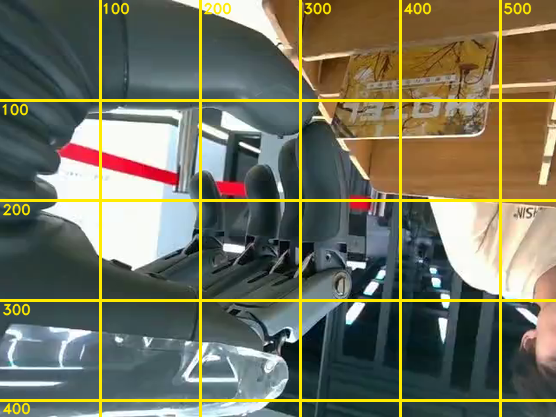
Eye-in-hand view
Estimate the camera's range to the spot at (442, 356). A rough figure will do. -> 10 feet
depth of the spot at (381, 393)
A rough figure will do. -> 11 feet
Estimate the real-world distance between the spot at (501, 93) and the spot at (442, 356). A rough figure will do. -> 12 feet
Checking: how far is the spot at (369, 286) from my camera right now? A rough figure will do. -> 12 feet
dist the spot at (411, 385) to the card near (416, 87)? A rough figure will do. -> 12 feet
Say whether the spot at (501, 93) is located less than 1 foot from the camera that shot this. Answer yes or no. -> Yes
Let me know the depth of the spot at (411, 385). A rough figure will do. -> 11 feet
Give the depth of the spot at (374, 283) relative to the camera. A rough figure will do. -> 12 feet
